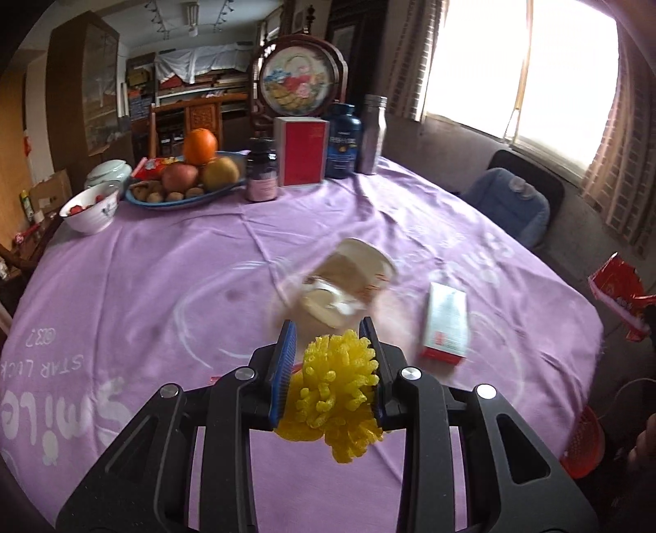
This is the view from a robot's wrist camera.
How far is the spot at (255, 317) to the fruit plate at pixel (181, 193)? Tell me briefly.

About 32.7 centimeters apart.

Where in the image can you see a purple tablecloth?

(144, 295)

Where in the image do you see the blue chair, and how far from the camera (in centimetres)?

(509, 205), 88.9 centimeters

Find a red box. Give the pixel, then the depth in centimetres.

(301, 152), 48.2 centimeters

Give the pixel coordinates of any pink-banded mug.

This photo doesn't show any pink-banded mug.

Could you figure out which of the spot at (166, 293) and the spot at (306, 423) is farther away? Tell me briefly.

The spot at (166, 293), by depth.

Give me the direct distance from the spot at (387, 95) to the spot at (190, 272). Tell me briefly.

Estimated: 140.2 centimeters.

